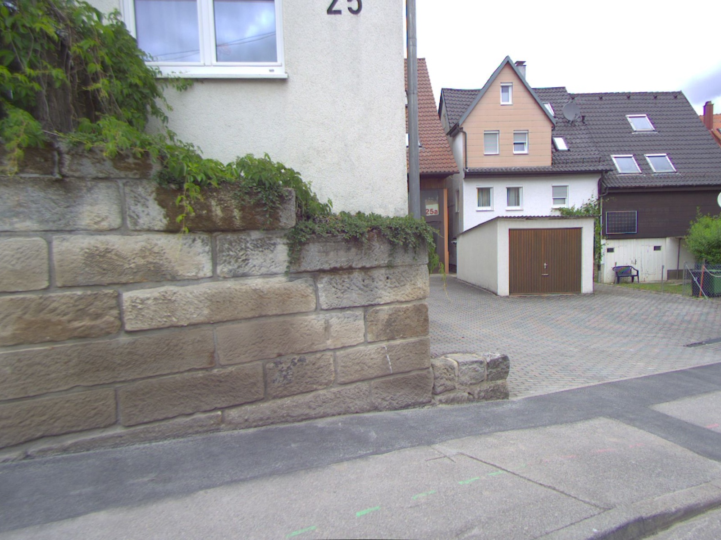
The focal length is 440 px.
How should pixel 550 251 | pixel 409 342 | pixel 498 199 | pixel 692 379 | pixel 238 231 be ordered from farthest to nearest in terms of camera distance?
pixel 498 199 > pixel 550 251 > pixel 692 379 > pixel 409 342 > pixel 238 231

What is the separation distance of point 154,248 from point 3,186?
0.87 m

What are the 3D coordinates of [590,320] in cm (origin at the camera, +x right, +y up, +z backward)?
(527, -112, -1010)

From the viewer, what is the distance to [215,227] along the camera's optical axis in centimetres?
326

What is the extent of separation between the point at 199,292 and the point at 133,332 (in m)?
0.49

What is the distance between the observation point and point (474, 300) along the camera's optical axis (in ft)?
43.5

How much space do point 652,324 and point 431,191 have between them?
1350 cm

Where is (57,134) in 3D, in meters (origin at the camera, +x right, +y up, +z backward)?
(-2.13, 0.92, -3.17)

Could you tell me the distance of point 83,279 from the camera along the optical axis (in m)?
2.88

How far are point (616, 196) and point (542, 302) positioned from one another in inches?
506

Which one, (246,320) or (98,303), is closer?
(98,303)

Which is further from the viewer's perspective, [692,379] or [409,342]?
[692,379]

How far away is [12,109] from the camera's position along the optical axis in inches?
110

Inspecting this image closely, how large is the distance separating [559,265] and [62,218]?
14562 millimetres

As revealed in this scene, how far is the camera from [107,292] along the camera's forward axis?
9.71 ft

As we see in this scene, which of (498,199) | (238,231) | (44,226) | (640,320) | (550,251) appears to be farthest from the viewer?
(498,199)

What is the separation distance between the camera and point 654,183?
21.6 meters

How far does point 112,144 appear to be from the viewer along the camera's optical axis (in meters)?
2.80

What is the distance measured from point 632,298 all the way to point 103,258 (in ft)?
46.3

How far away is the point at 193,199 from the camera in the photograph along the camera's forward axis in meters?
3.10

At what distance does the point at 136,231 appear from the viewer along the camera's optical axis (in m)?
3.01

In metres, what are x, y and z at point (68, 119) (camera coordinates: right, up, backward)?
(-2.12, 1.05, -3.26)

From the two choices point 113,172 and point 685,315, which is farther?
point 685,315
